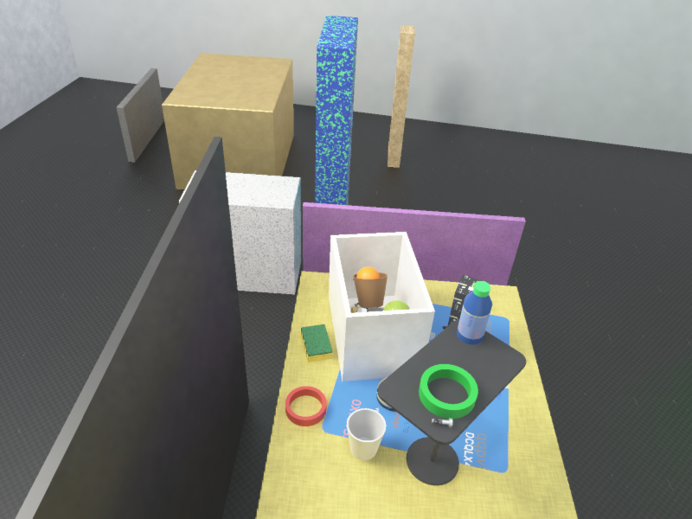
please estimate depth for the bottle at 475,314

About 1.05 m

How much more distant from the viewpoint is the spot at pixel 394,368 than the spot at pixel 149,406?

About 0.33 m

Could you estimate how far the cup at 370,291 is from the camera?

About 1.41 m

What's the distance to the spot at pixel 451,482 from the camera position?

About 1.19 m

